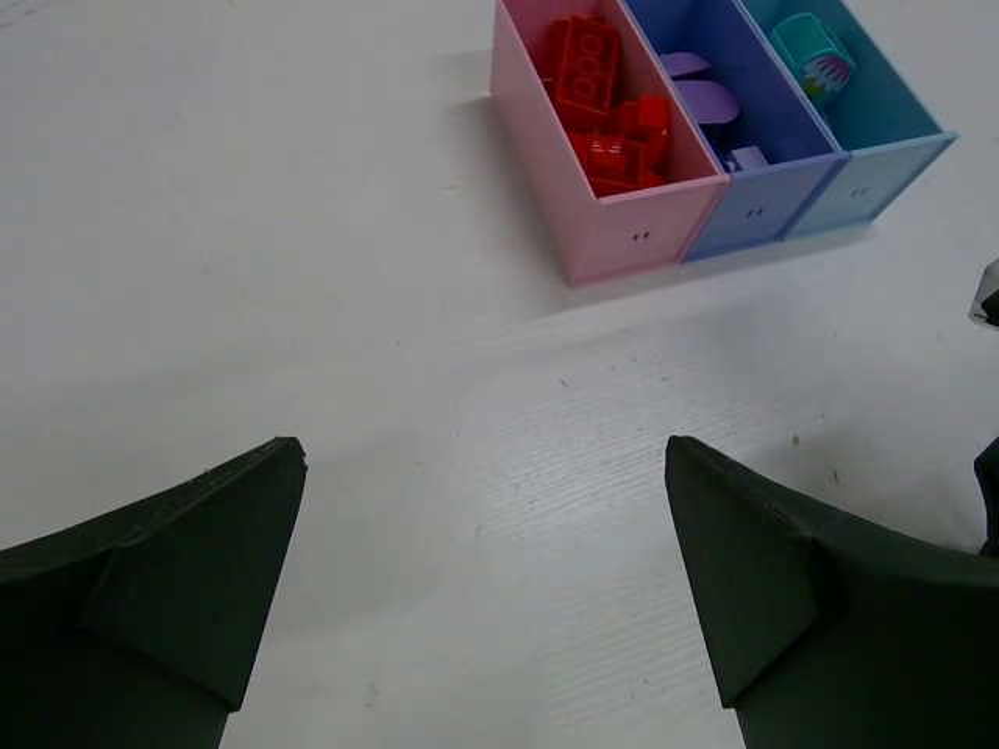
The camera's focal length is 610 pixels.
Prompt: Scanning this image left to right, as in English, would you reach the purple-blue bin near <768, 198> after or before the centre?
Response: after

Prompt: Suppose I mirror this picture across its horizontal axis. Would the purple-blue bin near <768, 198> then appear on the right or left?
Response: right

